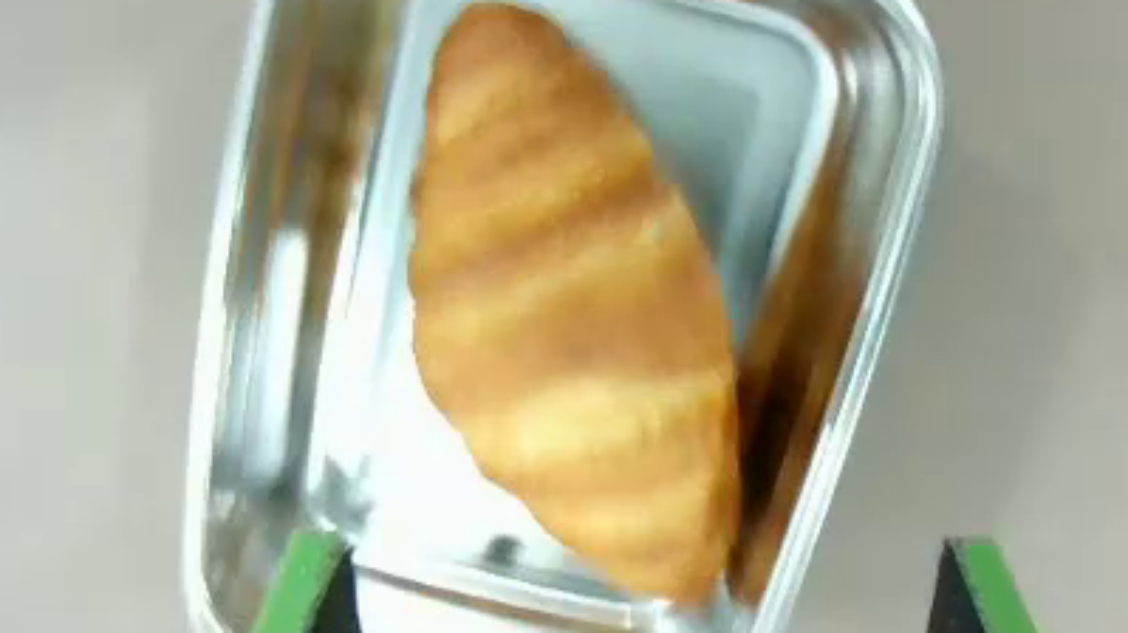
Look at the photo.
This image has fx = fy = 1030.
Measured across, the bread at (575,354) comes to 6.2 cm.
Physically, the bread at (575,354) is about 11.5 cm in length.
